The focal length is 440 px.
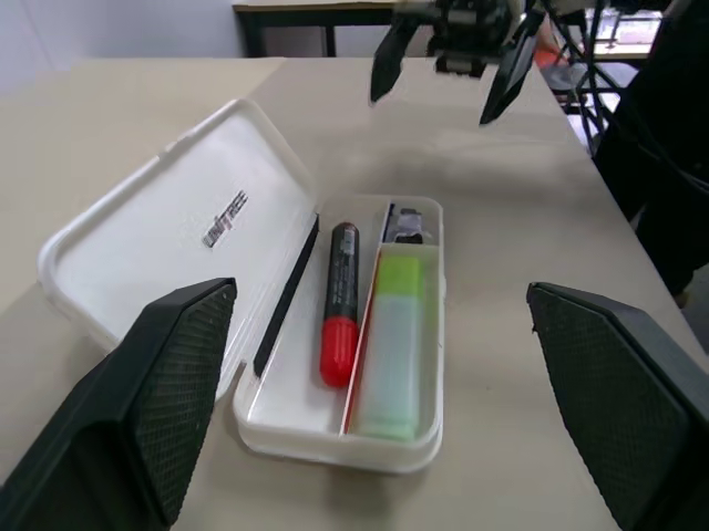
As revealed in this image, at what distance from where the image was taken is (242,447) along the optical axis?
0.576 feet

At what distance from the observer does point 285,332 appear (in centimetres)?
22.5

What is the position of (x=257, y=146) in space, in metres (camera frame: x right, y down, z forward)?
(-0.057, -0.071, 0.256)

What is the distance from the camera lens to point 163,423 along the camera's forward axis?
0.064 meters

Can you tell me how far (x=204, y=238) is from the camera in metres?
0.199

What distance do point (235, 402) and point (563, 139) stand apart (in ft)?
1.254

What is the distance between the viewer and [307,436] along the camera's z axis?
0.170 m

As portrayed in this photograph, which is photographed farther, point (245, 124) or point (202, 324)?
point (245, 124)

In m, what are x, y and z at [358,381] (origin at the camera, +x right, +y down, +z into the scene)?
(0.002, 0.052, 0.197)

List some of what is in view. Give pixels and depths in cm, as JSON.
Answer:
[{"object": "red marker", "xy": [338, 301], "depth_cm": 22.7}, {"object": "mint-green highlighter", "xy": [392, 342], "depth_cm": 21.0}]

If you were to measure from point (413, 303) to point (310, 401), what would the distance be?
0.074m

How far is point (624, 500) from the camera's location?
0.067 meters

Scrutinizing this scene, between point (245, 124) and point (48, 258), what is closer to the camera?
point (48, 258)

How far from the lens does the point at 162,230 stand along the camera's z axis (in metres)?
0.182

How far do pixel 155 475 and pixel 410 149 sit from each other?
1.234 ft

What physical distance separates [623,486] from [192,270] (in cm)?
16.9

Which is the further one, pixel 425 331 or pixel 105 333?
pixel 425 331

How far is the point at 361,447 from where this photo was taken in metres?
0.168
